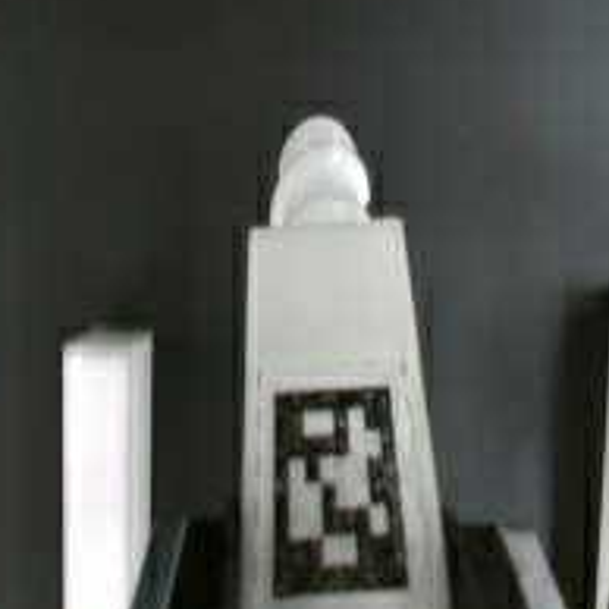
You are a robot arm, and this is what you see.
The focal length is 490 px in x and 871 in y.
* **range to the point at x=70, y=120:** 18.6cm
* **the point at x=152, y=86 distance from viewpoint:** 18.6cm
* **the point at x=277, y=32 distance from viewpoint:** 18.8cm
